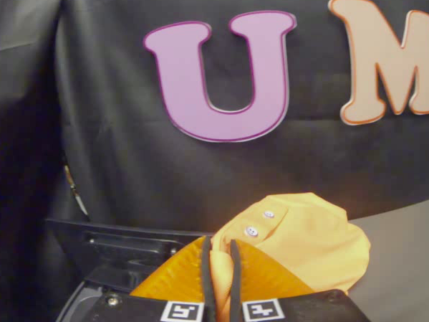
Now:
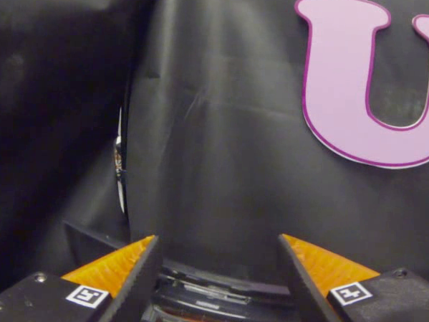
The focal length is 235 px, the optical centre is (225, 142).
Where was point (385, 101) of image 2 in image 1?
[222, 94]
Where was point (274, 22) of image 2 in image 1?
[136, 57]
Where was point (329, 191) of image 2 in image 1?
[205, 165]
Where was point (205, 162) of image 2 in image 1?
[121, 165]
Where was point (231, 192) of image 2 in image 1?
[144, 180]
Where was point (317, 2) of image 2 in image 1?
[156, 36]
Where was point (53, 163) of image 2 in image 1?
[33, 190]
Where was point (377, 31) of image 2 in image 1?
[201, 44]
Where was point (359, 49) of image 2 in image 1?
[191, 62]
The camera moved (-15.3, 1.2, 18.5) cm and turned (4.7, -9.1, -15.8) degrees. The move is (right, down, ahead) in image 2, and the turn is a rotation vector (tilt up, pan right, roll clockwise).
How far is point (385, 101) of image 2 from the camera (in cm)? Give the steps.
In image 1: (222, 94)
Lens distortion: too large to triangulate
Estimated depth ≈ 29.5 cm
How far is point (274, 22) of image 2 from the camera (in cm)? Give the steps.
In image 1: (136, 57)
Lens distortion: too large to triangulate
Estimated depth ≈ 32.8 cm
